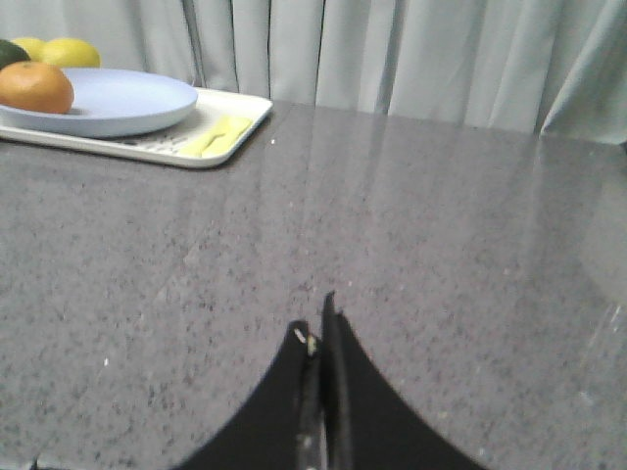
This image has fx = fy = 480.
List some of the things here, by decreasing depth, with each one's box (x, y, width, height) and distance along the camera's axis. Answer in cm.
1. yellow fruit: [11, 37, 34, 24], 64.6 cm
2. yellow fruit: [39, 38, 62, 30], 63.5 cm
3. blue plate: [0, 69, 198, 68], 61.6 cm
4. orange fruit: [0, 62, 74, 52], 48.2 cm

